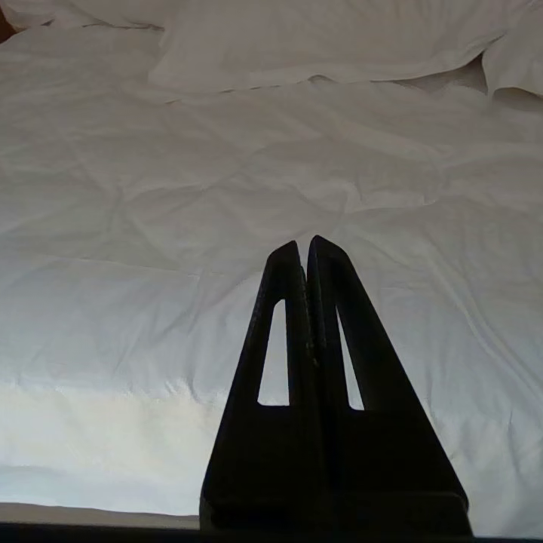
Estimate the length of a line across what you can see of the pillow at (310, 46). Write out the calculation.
Physical size ≈ 59.9 cm
Opposite edges: (161, 46), (486, 46)
Size in the image = 486 - 161 = 325 px
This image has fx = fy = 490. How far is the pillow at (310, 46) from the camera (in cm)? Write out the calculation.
Distance = focal length × physical size / size in the image = 490 × 59.9 / 325 = 90.3 cm
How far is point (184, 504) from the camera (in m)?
0.593
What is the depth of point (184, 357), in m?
0.499
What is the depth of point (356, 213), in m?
0.645
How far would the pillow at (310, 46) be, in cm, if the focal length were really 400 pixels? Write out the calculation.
Distance = focal length × physical size / size in the image = 400 × 59.9 / 325 = 73.7 cm
